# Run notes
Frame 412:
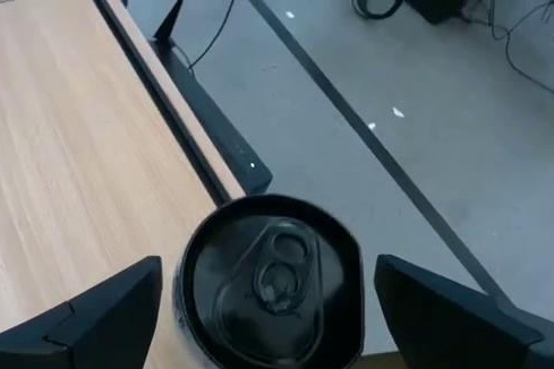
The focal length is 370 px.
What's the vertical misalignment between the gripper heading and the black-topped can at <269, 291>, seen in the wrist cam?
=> Down: 0.4 cm.
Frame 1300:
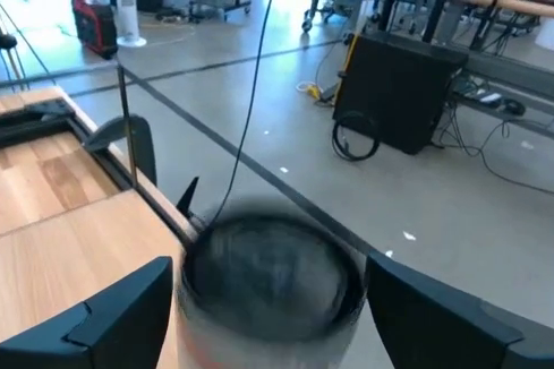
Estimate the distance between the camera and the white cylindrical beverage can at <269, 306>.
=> ~9.3 cm.
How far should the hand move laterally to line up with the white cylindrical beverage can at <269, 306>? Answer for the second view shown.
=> Left: 0.3 cm.
